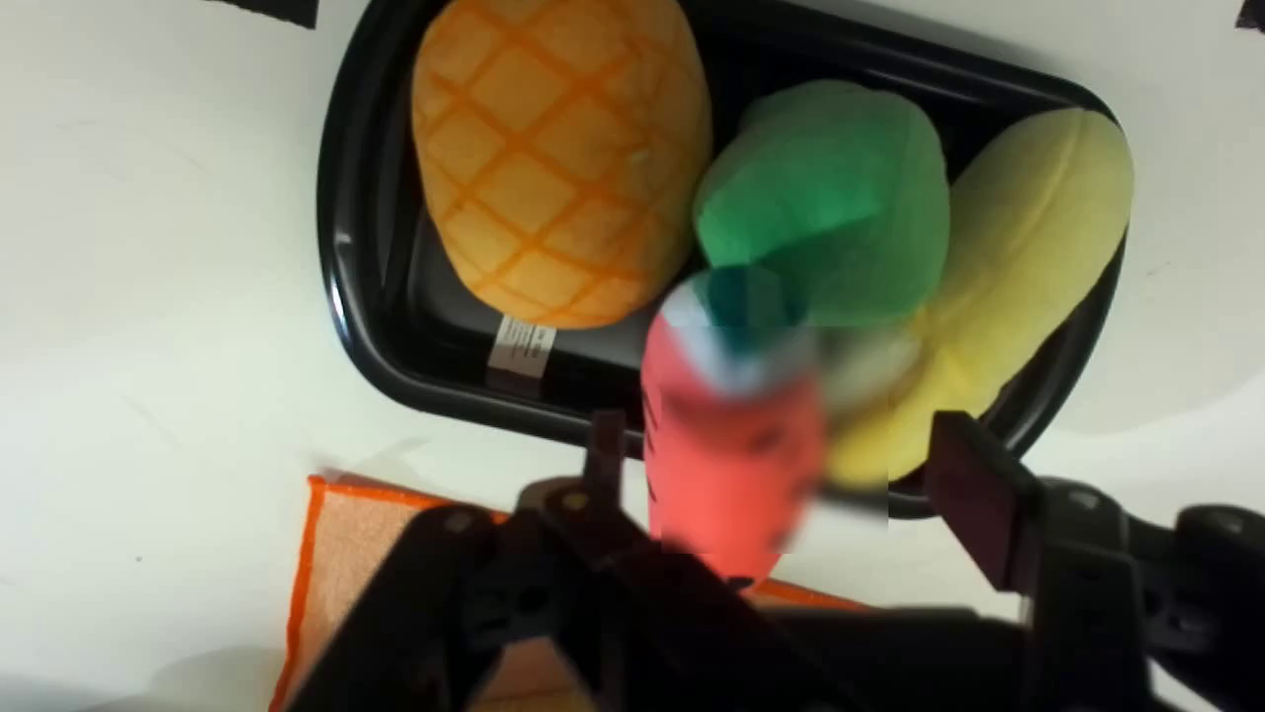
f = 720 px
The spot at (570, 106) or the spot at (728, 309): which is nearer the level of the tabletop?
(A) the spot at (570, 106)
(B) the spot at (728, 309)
(A)
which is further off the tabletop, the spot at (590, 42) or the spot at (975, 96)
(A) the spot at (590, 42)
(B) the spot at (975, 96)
(A)
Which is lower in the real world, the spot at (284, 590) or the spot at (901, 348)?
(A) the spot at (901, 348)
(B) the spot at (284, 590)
(B)
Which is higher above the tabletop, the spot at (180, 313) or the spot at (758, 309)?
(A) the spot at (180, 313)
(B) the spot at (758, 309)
(B)
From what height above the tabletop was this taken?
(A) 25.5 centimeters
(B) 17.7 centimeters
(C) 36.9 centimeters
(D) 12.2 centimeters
(A)
